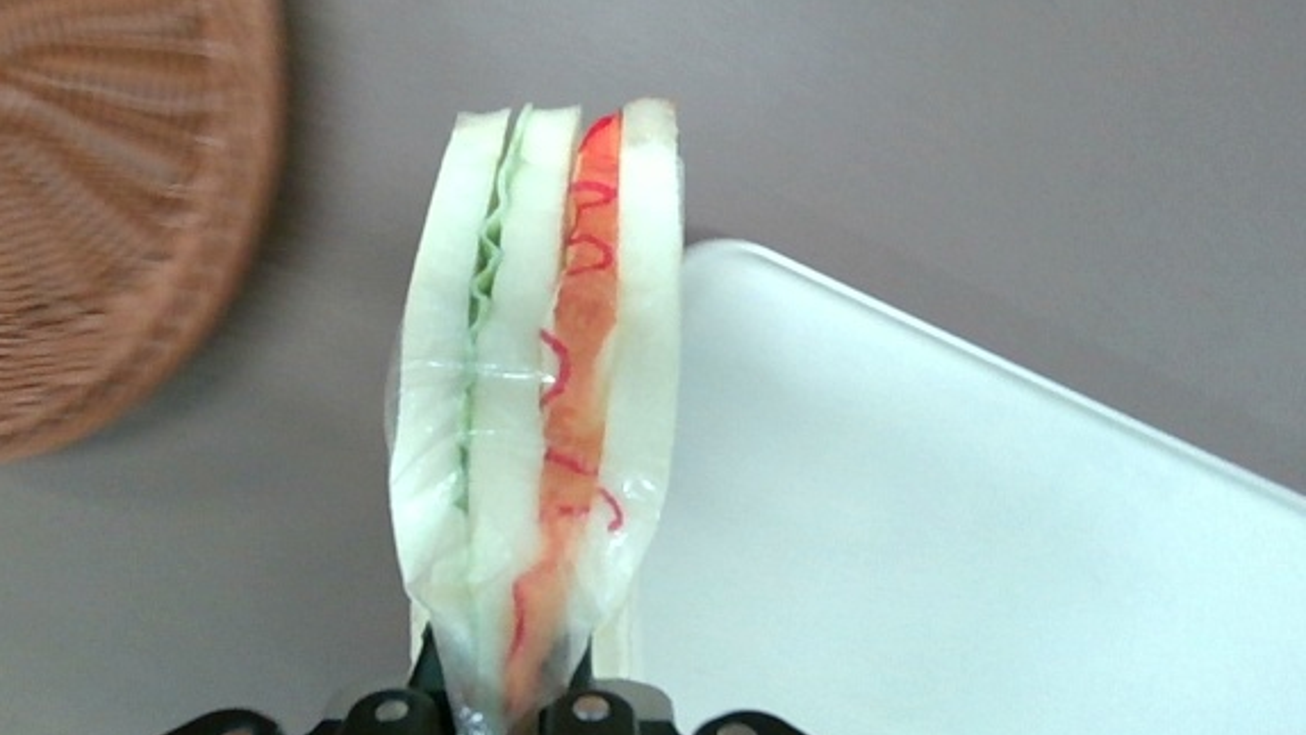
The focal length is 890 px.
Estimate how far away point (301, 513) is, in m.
0.377
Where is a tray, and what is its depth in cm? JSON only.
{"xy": [988, 599], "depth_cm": 37.2}
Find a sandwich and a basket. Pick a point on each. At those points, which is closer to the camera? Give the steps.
Sandwich: pixel (535, 463), depth ~ 14.1 cm
Basket: pixel (35, 139), depth ~ 32.7 cm
Comparison: 14.1 < 32.7
Answer: sandwich
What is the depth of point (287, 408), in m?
0.364
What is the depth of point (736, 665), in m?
0.386
